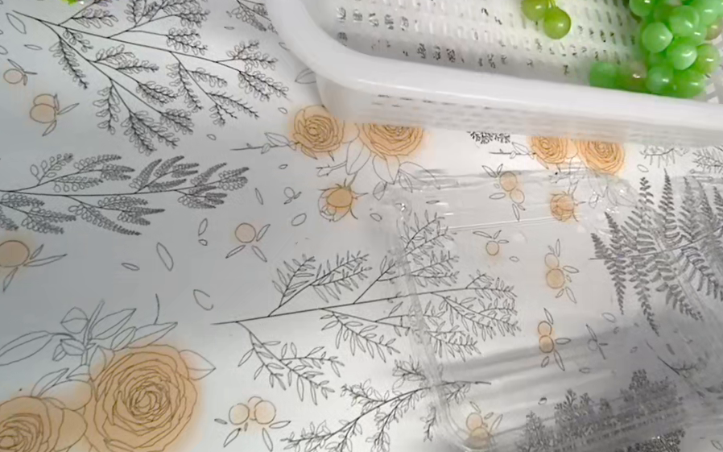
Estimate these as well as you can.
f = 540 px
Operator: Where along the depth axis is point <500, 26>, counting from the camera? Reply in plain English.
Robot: That's 34.2 cm.
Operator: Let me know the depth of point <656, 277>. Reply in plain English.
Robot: Roughly 32.6 cm from the viewpoint.
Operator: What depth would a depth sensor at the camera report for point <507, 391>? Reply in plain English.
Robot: I'd say 28.4 cm.
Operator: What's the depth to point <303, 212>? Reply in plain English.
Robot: That's 28.5 cm.
